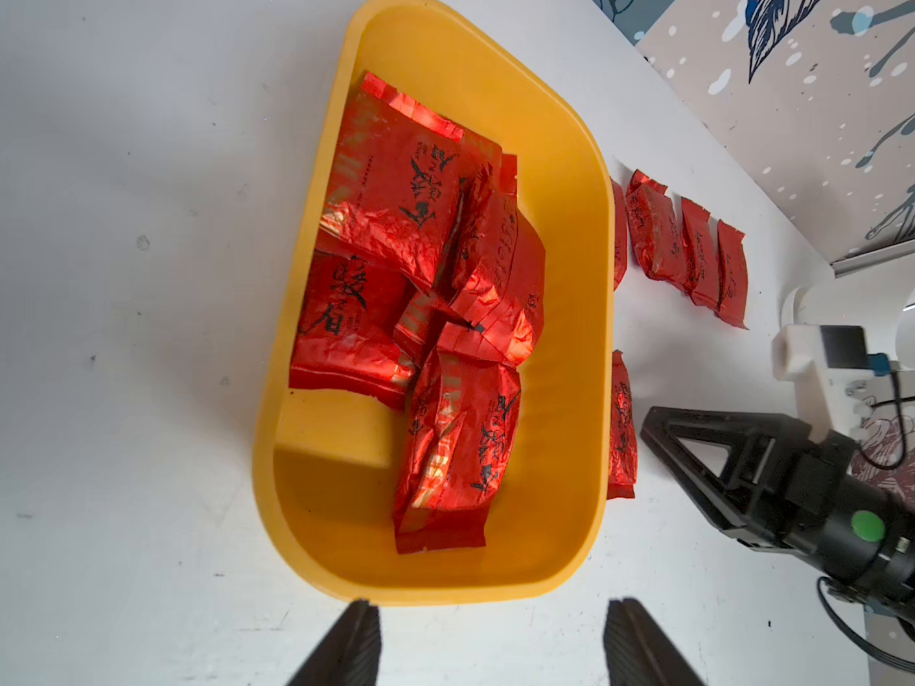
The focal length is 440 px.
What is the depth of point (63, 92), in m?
0.17
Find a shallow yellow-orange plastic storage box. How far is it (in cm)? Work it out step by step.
Pixel: (328, 449)
Opposite edges: (407, 604), (502, 48)
Size in the image = sqrt((502 - 407)**2 + (604 - 48)**2) = 564 px
Actual size ~ 24.2 cm
Distance from the camera = focal length * actual size / size in the image = 440 * 24.2 / 564 = 18.9 cm
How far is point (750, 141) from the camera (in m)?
0.58
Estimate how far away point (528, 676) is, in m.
0.26
